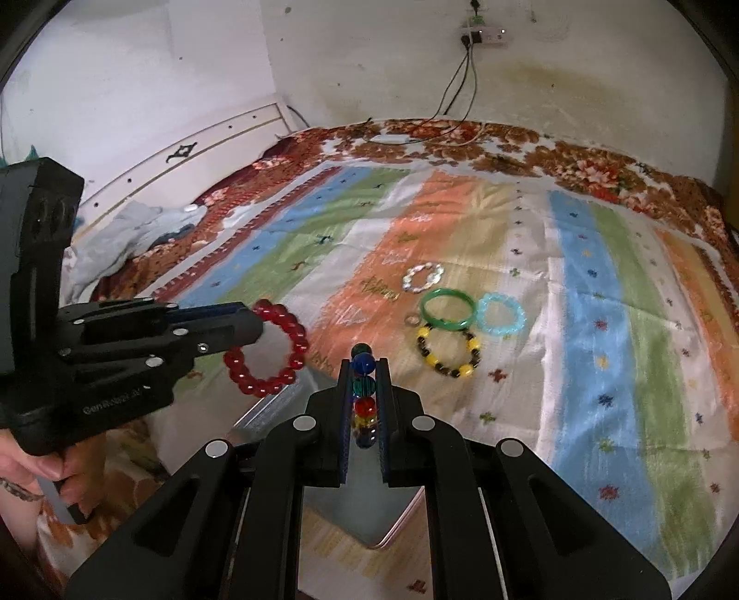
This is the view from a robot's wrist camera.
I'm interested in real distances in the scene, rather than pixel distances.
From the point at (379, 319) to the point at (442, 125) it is 928 mm.
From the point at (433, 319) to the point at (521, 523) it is 301 mm.
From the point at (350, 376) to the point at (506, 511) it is 75 mm.
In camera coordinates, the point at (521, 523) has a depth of 41 mm.
